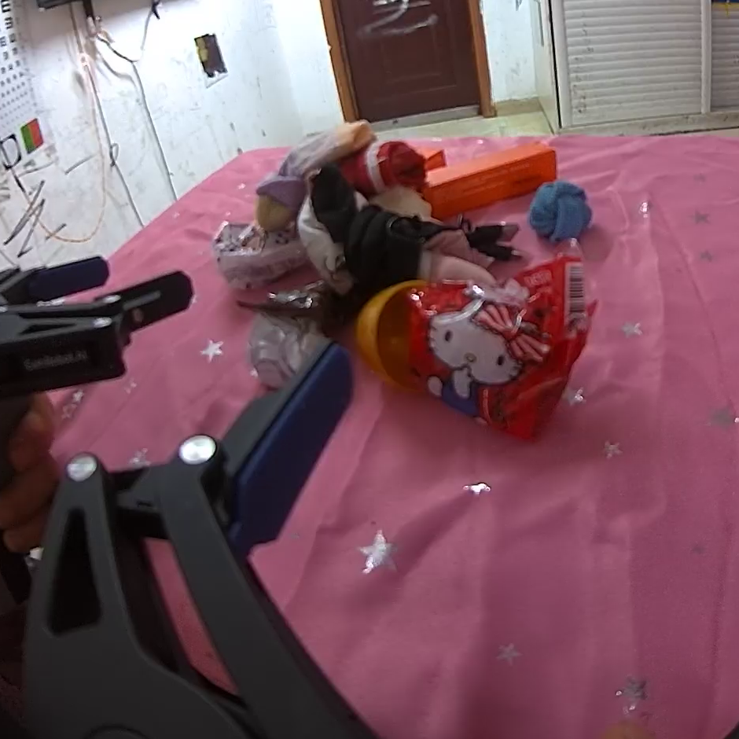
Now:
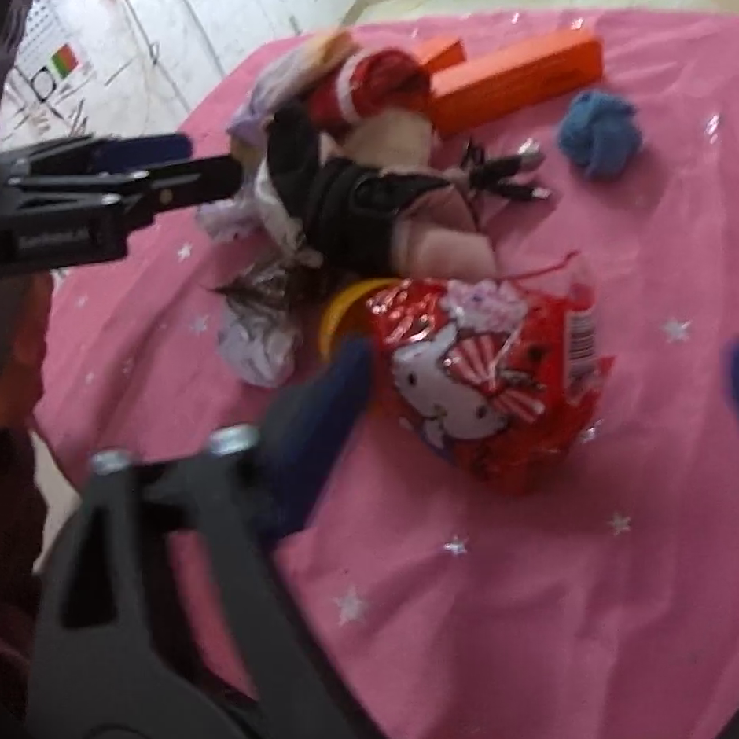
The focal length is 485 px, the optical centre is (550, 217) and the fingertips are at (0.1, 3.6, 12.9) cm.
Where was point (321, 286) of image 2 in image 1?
[348, 304]
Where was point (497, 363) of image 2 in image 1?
[512, 321]
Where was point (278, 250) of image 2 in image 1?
[314, 274]
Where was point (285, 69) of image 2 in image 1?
[318, 145]
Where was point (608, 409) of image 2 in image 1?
[587, 381]
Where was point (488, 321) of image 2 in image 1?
[503, 298]
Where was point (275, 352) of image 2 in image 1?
[308, 349]
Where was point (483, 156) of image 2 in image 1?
[471, 225]
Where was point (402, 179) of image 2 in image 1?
[423, 223]
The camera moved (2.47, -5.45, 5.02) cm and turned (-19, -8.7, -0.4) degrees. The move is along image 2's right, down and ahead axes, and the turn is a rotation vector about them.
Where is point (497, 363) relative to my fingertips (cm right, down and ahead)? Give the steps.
Match in image 1: (512, 321)
Lens distortion: small
Corrected for the turn = (512, 321) rotated by (19, 8.7, 0.4) degrees = (586, 158)
Parallax in y = 158 - 363 = -205 px
Pixels from centre = 158 - 217 = -59 px
Depth = (focal length × move down - pixels from centre × move ahead) / parallax = (485 × (-5.45) - (-59) × 5.02) / (-205) = (-2643.25 - (-296.18)) / (-205) = -2347.07 / (-205) = 11.4 cm
Right of the camera ≈ -1.3 cm
Down from the camera ≈ 3.6 cm
From the fingertips = (right, down, depth) - fingertips = (-1.3, 3.6, 11.4) - (0.1, 3.6, 12.9) = (-1.4, 0.0, -1.5) cm
Between the fingers? yes
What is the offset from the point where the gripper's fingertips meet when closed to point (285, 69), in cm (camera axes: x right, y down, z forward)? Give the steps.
Match in image 1: (318, 145)
Lens distortion: too large to triangulate
Depth by eye ≈ 18.0 cm
Right of the camera ≈ -11.5 cm
Down from the camera ≈ -6.4 cm
From the fingertips = (right, down, depth) - fingertips = (-11.5, -6.4, 18.0) - (0.1, 3.6, 12.9) = (-11.6, -10.0, 5.1) cm
Between the fingers? no
